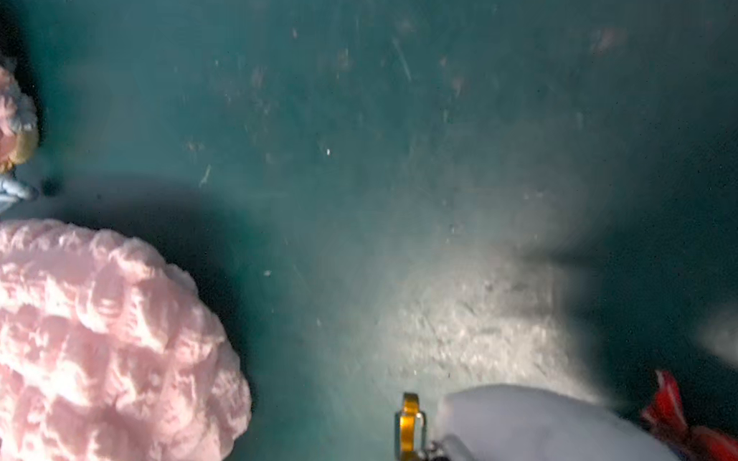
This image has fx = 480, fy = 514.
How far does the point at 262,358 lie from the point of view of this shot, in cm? ~22.7cm
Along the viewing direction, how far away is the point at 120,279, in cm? ~20.7cm
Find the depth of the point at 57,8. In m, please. ~0.271m
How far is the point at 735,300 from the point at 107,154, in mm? ~287mm
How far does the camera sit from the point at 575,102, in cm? ~12.4cm
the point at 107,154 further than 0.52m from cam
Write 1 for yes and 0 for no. 0
